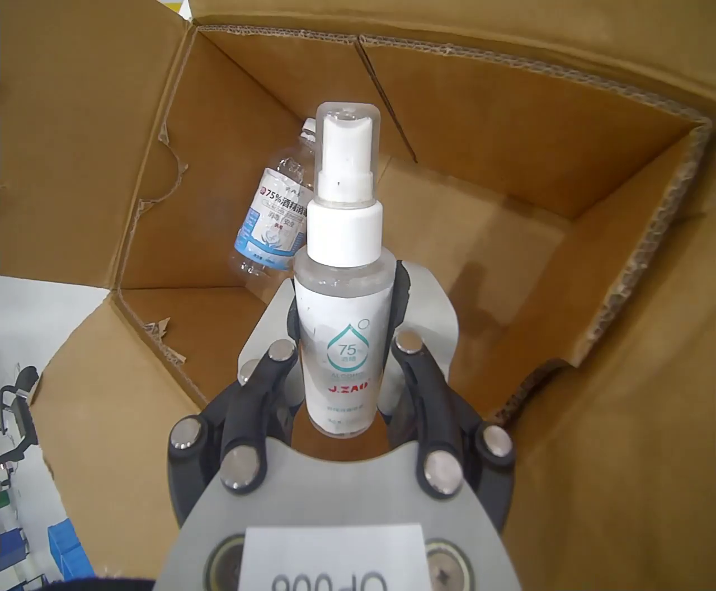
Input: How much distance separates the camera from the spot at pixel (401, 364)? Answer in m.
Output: 0.08 metres or so.
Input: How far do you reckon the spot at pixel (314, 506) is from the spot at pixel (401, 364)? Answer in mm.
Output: Around 43 millimetres.
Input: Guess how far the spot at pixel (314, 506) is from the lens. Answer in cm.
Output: It's about 5 centimetres away.
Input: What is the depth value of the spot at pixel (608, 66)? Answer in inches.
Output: That's 3 inches.
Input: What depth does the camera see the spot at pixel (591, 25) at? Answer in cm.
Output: That's 7 centimetres.
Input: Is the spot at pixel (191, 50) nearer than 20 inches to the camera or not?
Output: Yes
